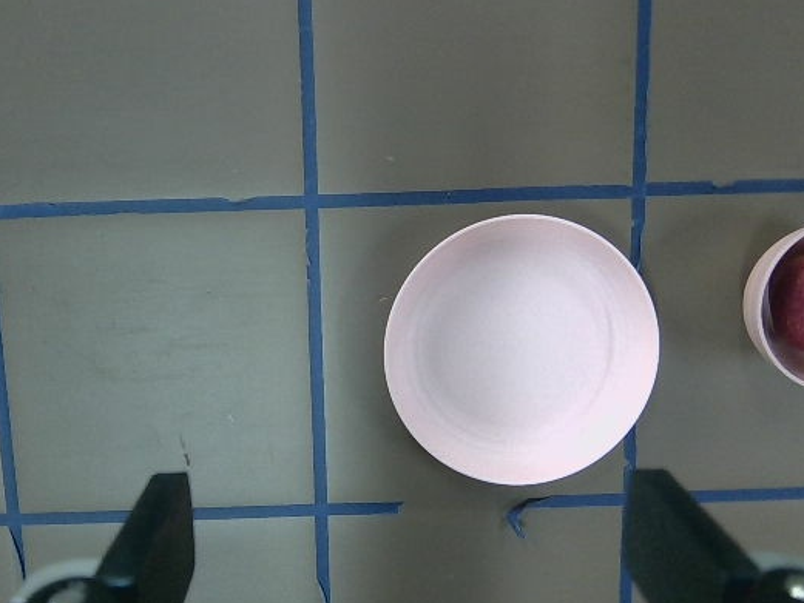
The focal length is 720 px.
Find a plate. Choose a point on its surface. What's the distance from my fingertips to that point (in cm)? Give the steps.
Where the fingertips would meet: at (407, 488), depth ≈ 15.9 cm
Plate: at (520, 350), depth ≈ 53.3 cm
Forward = object depth − fingertip depth = 53.3 − 15.9 = 37.4 cm
Right of the fingertips ≈ 11.1 cm
Down from the fingertips ≈ -1.1 cm
Straight-line distance = √(forward² + right² + down²) = √(37.4² + 11.1² + (-1.1)²) = 39.0 cm
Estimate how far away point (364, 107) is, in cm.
51.1
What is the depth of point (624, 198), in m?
0.522
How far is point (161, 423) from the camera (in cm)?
54.4
